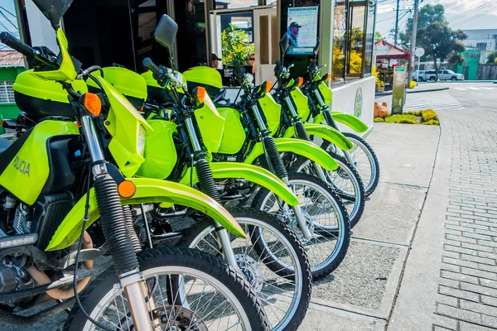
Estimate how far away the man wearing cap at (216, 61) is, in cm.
726.2
